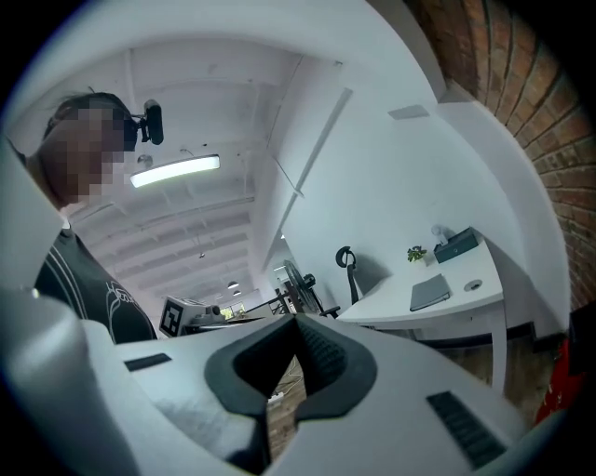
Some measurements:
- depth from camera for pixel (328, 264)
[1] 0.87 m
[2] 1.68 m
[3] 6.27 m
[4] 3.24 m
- [2] 1.68 m
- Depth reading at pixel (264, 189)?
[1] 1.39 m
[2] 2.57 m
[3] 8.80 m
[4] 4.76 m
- [2] 2.57 m
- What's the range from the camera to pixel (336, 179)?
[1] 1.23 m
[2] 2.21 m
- [1] 1.23 m
